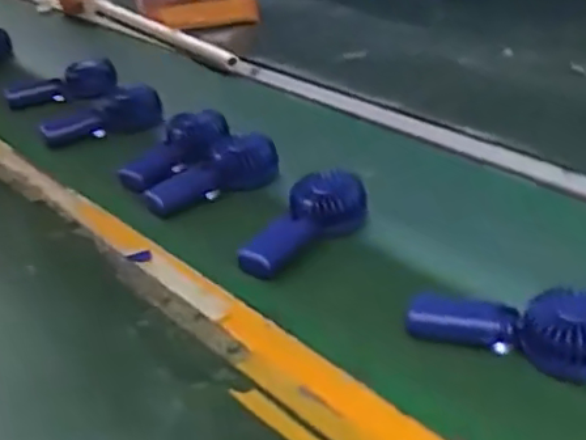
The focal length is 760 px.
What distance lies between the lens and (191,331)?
0.681 metres

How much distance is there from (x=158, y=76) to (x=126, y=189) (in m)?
0.476

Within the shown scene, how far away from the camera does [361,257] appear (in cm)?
76.3

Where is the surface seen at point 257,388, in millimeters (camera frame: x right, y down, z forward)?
(-30, 140, 629)

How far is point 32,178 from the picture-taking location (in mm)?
937

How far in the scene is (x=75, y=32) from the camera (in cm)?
154.0

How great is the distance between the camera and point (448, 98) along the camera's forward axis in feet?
4.445

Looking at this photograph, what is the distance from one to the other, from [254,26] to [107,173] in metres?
0.617

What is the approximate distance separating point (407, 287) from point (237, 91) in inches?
25.91

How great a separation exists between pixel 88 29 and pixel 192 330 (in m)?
1.021

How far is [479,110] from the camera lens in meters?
1.417

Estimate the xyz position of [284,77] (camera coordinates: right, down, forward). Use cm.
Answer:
(-1.4, -22.8, 122.1)

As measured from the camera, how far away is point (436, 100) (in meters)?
1.355

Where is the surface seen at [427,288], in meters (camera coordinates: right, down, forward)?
(0.123, 0.063, 0.697)

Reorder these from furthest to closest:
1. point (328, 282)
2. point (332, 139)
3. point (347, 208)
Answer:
point (332, 139), point (347, 208), point (328, 282)

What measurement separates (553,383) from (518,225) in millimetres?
221

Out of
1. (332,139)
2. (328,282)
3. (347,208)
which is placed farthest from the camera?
(332,139)

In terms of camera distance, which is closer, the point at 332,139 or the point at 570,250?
the point at 570,250

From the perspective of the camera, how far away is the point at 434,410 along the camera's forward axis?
69.2cm

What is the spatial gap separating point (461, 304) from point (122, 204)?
1.387 ft

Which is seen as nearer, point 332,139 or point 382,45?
point 332,139

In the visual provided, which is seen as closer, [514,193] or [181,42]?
[514,193]

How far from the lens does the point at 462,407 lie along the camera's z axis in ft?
2.233
